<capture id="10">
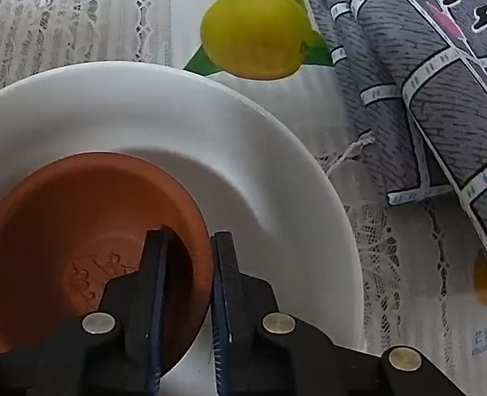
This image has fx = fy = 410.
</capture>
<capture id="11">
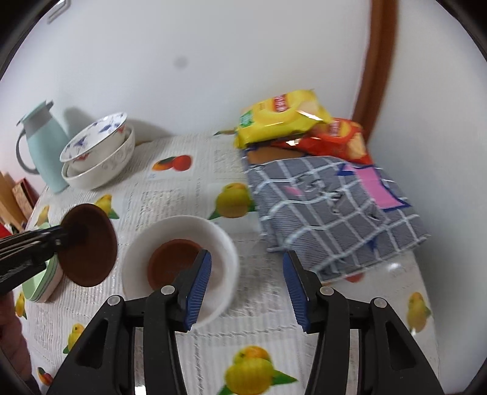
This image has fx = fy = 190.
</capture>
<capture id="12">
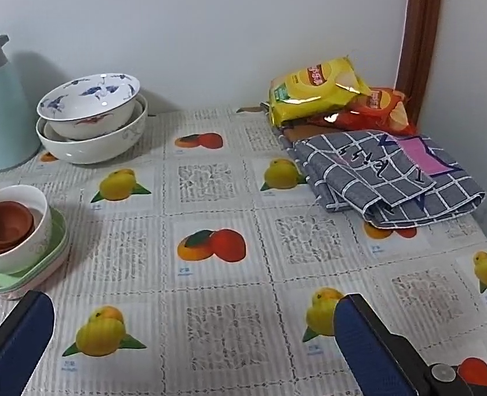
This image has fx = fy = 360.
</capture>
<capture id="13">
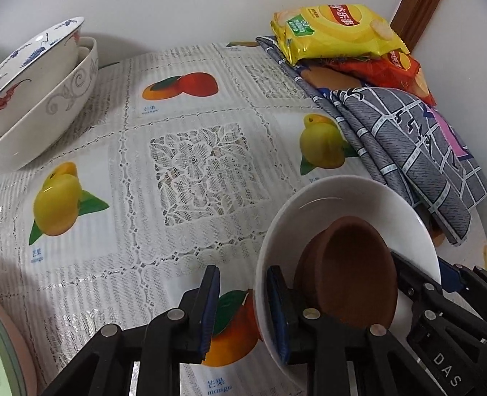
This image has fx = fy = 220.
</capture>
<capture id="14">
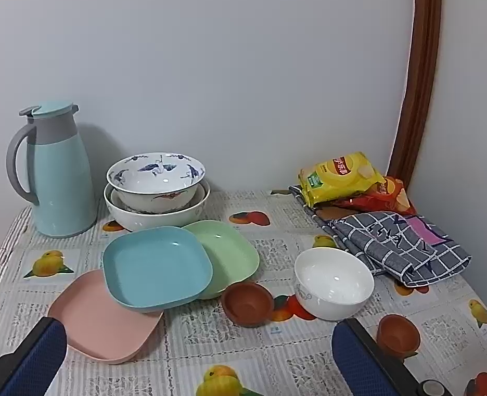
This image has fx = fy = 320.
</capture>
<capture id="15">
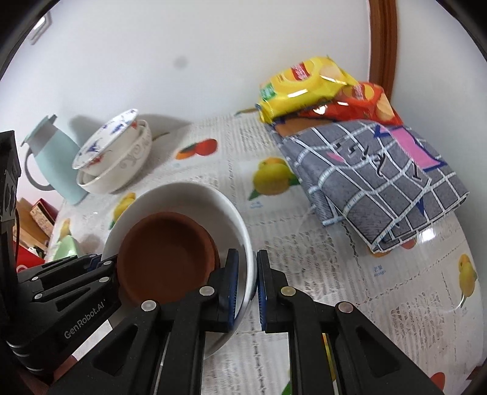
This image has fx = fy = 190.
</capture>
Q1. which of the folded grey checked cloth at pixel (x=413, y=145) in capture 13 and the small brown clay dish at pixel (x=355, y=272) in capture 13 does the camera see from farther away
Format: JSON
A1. {"value": "folded grey checked cloth"}

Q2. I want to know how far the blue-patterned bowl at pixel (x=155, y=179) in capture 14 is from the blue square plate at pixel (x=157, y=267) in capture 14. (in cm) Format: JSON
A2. {"value_cm": 25.2}

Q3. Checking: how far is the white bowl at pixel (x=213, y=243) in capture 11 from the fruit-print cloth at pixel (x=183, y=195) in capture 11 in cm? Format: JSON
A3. {"value_cm": 13.5}

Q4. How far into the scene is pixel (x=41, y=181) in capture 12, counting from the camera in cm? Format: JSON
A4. {"value_cm": 51.2}

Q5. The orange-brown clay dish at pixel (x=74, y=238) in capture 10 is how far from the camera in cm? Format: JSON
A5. {"value_cm": 11.2}

